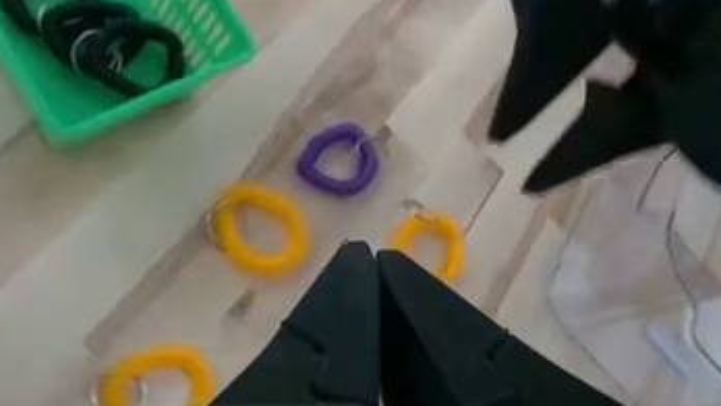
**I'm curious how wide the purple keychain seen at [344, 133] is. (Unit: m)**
About 0.044 m across.

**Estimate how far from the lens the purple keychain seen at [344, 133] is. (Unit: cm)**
41.7 cm, roughly.

